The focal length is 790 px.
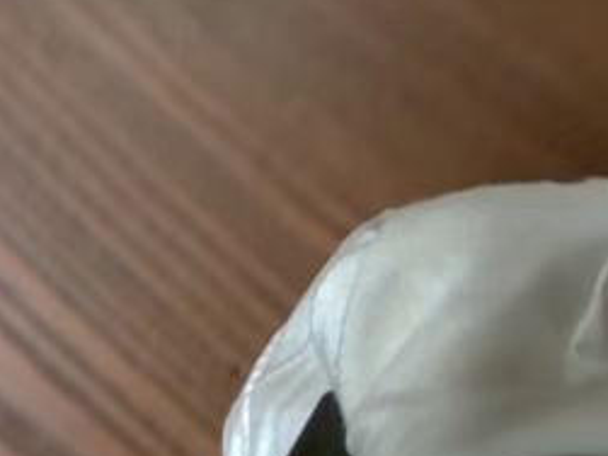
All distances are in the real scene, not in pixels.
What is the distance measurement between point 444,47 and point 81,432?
0.484ft

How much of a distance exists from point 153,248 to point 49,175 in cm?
3.5

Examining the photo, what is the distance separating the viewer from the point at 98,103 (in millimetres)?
224

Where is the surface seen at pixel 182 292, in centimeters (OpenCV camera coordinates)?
(-3.3, 1.7, 22.6)

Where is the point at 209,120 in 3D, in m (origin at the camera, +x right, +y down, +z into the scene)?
(-0.026, -0.030, 0.222)

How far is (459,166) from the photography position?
217 mm

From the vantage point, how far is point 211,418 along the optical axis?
228 mm

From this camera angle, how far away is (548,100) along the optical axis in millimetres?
214

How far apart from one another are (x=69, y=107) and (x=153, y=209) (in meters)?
0.037

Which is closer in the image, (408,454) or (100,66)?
(408,454)

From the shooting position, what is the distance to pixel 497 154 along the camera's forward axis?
0.216 metres

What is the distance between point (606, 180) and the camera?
0.213 meters

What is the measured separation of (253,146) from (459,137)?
0.058 m

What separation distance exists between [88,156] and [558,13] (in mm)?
138

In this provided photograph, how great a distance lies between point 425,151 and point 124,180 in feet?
0.276

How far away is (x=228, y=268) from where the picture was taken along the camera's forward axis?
225mm

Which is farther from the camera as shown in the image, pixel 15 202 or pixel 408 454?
pixel 15 202

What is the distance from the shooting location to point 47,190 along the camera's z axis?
0.227 m

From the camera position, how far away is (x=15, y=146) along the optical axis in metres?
0.227

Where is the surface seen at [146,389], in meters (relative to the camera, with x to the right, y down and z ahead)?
(-0.043, 0.044, 0.229)
